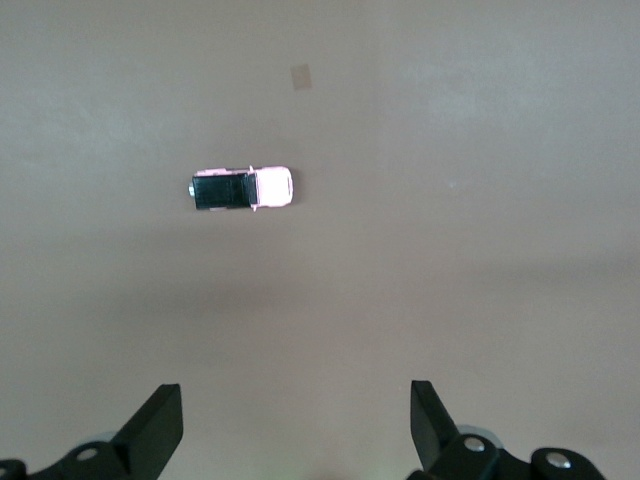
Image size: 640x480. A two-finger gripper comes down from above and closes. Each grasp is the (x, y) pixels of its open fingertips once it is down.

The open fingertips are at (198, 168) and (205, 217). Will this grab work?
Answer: No

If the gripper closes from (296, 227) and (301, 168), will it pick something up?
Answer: No

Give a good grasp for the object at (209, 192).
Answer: [[241, 164], [248, 213]]

